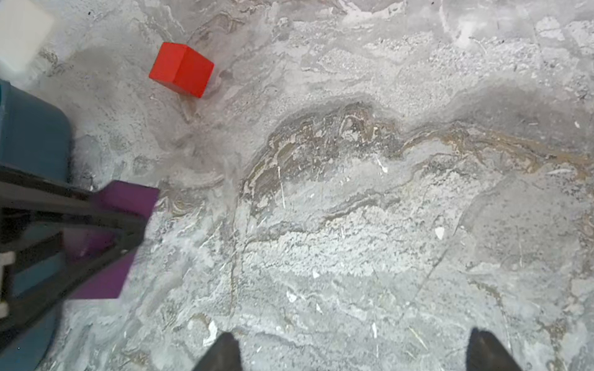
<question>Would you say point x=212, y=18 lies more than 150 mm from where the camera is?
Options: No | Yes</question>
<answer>Yes</answer>
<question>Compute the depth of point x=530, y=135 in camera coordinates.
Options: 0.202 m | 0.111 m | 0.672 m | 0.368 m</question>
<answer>0.202 m</answer>
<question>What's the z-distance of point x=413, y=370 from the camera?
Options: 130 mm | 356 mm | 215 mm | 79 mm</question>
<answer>215 mm</answer>
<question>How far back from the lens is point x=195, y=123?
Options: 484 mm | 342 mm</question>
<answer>342 mm</answer>
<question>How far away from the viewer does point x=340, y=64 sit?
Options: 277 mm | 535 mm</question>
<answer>277 mm</answer>
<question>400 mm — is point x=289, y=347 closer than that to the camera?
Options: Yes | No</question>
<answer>Yes</answer>
